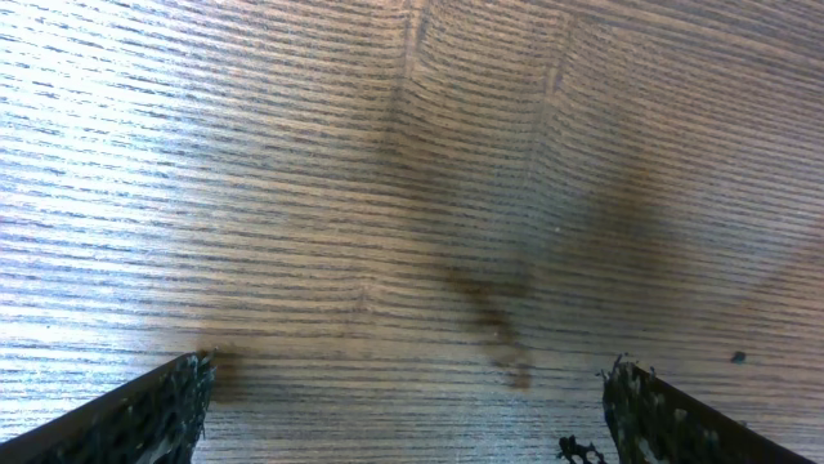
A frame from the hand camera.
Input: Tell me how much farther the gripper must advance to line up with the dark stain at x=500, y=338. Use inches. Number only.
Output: 0.8
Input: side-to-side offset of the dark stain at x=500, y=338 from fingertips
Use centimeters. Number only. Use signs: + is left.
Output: -2.5
